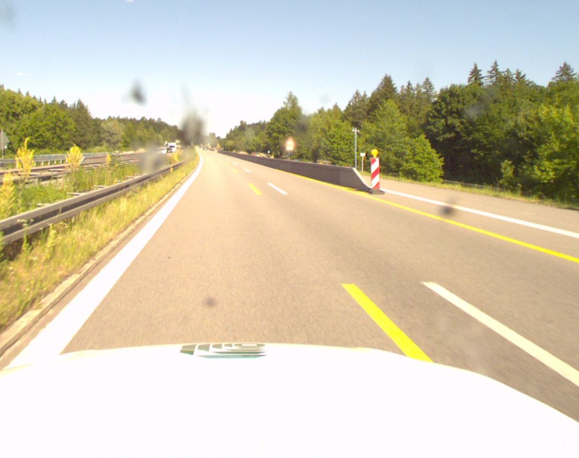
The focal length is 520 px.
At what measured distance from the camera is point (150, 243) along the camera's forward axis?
28.2 ft

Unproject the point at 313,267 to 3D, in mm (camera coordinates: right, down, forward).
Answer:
(247, 459, 6938)

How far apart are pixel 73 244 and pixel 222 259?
202 centimetres

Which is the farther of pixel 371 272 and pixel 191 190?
pixel 191 190

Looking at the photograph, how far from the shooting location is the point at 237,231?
9.86m

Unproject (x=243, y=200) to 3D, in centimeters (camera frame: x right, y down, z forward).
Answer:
(-149, -86, 1568)

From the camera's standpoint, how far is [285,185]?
21.9 metres

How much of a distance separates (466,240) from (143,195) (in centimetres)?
807

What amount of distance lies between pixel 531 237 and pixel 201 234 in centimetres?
551

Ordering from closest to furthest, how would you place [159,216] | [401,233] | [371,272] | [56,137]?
1. [371,272]
2. [401,233]
3. [159,216]
4. [56,137]

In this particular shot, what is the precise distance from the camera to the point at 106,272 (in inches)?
266

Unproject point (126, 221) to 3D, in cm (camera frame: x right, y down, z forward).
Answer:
(-317, -14, 967)

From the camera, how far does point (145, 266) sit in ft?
22.4

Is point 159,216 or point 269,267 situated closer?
point 269,267

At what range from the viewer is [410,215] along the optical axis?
40.0 feet

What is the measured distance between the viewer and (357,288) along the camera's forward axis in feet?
19.6

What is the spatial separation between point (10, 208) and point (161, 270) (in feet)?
6.65

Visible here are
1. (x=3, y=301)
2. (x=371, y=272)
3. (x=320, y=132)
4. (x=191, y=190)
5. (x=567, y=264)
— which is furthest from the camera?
(x=320, y=132)

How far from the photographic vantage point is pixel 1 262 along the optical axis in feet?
16.2

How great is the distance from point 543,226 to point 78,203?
853cm

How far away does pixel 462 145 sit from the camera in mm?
62075

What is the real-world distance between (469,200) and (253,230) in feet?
25.9
